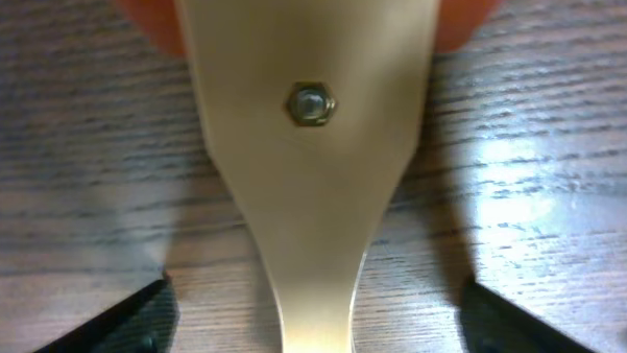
Estimate the camera's range to the spot at pixel column 370, row 309. In mm, please. Answer in a sentence. From where the picture was taken, the spot at pixel column 370, row 309 is about 100 millimetres away.
The spot at pixel column 75, row 194 is how far from the camera in mm? Answer in a sentence. The spot at pixel column 75, row 194 lies at roughly 82 millimetres from the camera.
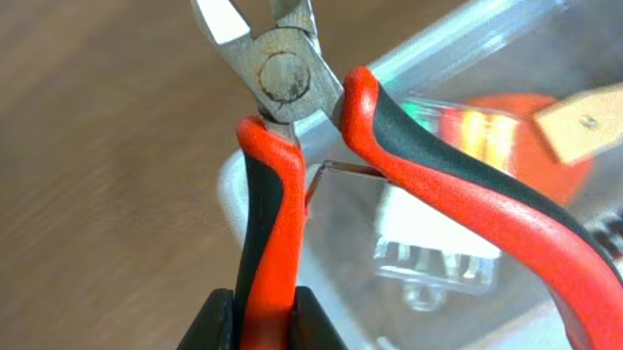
Estimate the camera's range to the spot at pixel column 465, row 123. In mm, please. Answer in a sentence. From where the picture was taken, the spot at pixel column 465, row 123 is about 290 millimetres away.
The spot at pixel column 458, row 124 is how far from the camera in mm? Answer in a sentence. The spot at pixel column 458, row 124 lies at roughly 291 millimetres from the camera.
